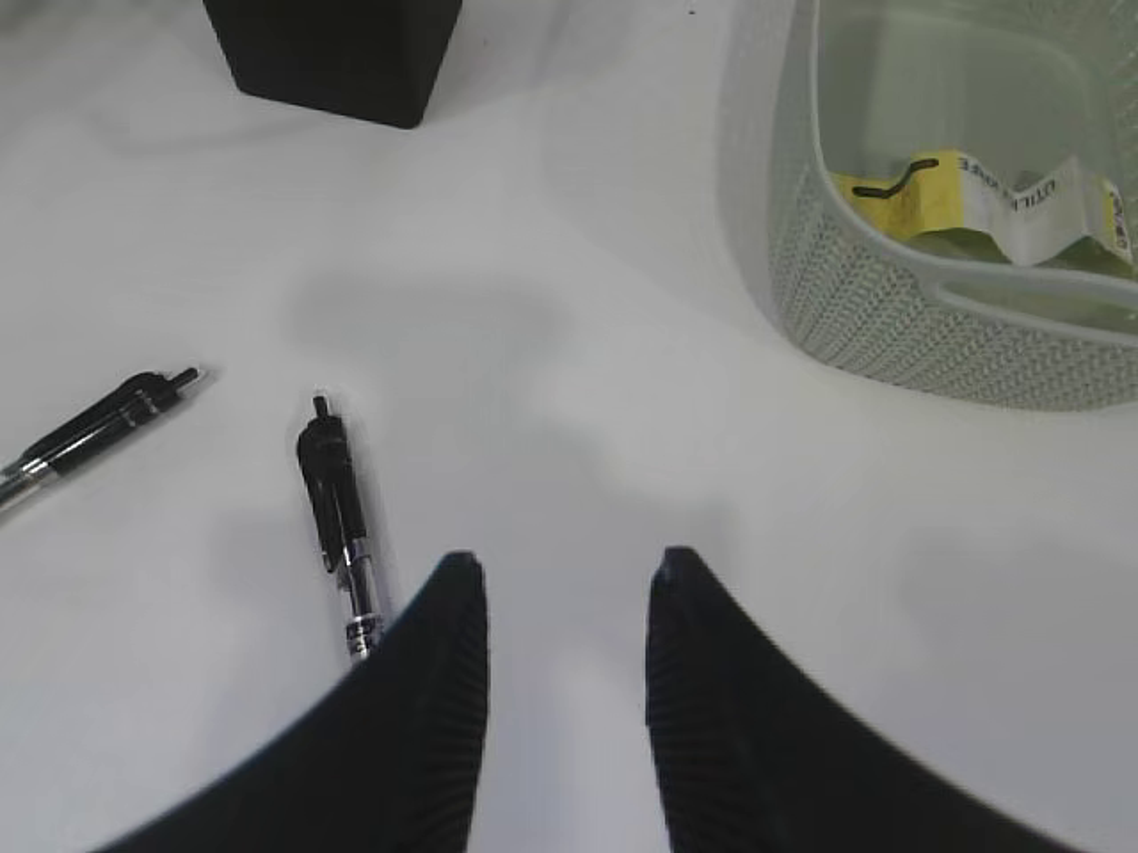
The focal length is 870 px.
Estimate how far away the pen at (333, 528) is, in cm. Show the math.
Physical span ≈ 1.5 cm
Edges: (316, 532), (365, 521)
Apparent span = √((365 − 316)² + (532 − 521)²) = 50 px
Distance from the camera = focal length × physical span / apparent span = 870 × 1.5 / 50 = 26.1 cm
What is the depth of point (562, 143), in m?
0.343
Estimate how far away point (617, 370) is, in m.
0.305
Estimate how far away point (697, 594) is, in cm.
10.1
